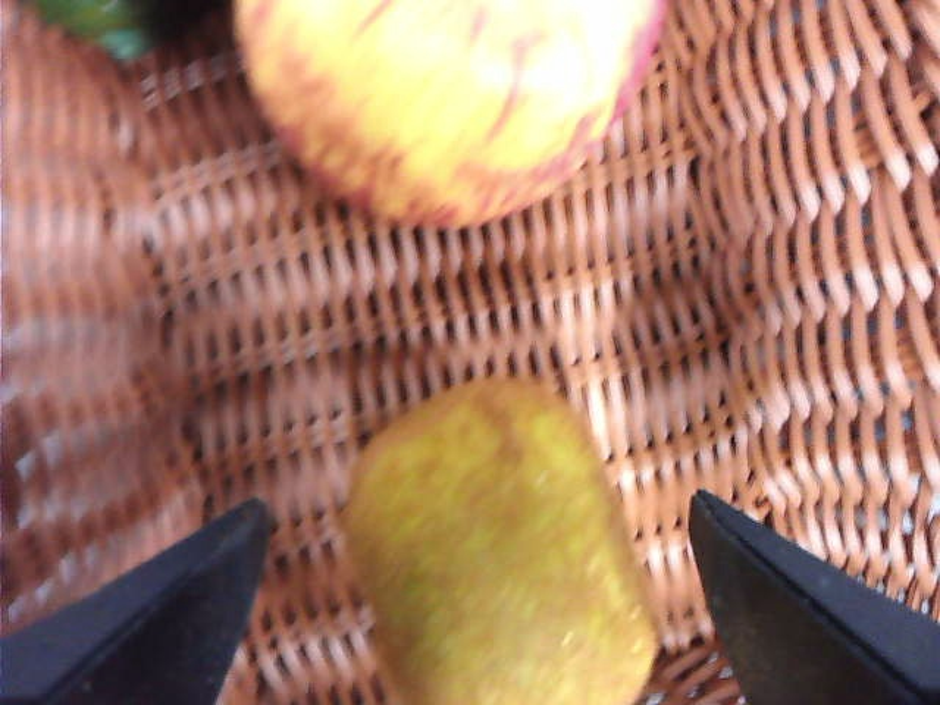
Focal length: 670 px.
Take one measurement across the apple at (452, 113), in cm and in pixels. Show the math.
Physical span: about 6.0 cm
Edge pixels: (262, 113), (617, 113)
Span in the image = 617 - 262 = 355 px
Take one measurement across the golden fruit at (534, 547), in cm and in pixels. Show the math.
Physical span: about 5.0 cm
Edge pixels: (365, 594), (626, 522)
Span in the image = sqrt((626 - 365)^2 + (594 - 522)^2) = 271 px
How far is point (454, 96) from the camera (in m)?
0.096
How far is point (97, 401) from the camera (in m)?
0.130
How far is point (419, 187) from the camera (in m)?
0.110
